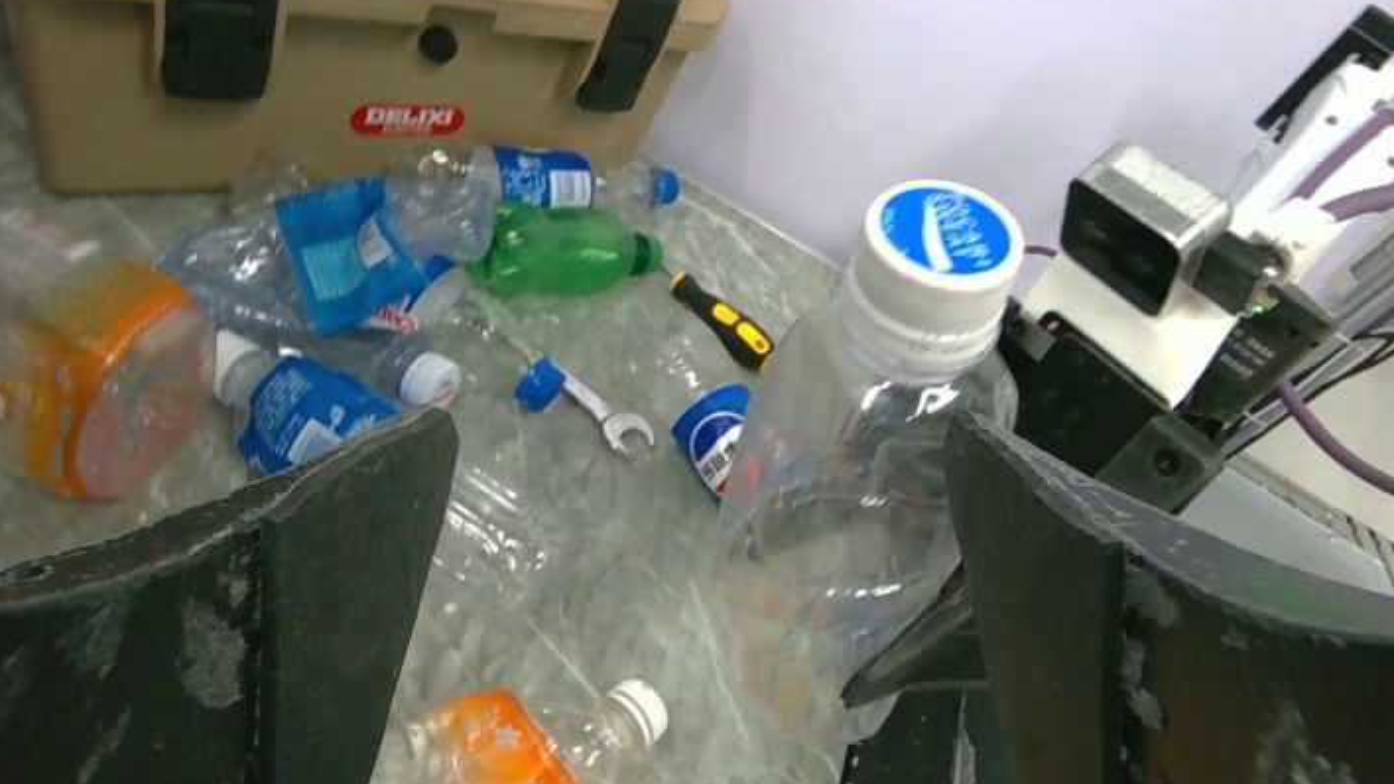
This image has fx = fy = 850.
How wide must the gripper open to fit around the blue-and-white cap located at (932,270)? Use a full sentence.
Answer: A grasp on the blue-and-white cap located at (932,270) requires a jaw opening of about 0.027 meters.
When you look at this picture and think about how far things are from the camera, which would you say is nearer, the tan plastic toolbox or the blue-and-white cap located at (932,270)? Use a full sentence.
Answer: Of the two, the tan plastic toolbox and the blue-and-white cap located at (932,270), the one nearest the camera is the blue-and-white cap.
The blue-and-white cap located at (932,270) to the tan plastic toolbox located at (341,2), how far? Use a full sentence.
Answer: The 3D distance between the blue-and-white cap located at (932,270) and the tan plastic toolbox located at (341,2) comes to 0.435 meters.
